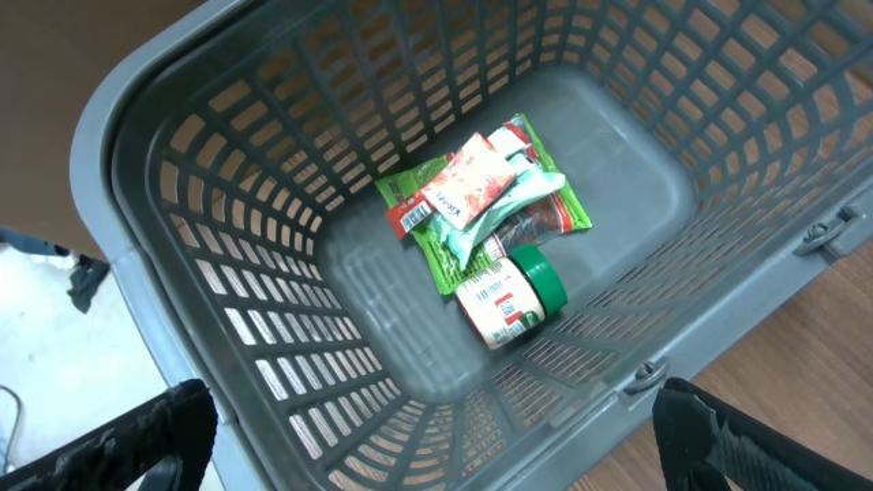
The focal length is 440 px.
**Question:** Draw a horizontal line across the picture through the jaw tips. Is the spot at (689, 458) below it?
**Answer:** Yes.

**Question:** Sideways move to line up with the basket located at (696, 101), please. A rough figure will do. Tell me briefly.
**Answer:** Something like 0.22m to the right.

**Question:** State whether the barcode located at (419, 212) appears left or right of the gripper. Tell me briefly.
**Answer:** From what I can see, left.

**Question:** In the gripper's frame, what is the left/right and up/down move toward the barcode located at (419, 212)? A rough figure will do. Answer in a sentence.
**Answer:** You'd move 0.02m to the left and 0.09m down.

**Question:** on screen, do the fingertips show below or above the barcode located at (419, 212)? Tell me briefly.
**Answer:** The fingertips appear below the barcode located at (419, 212) in the camera image.

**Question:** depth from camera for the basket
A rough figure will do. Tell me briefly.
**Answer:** About 0.38m.

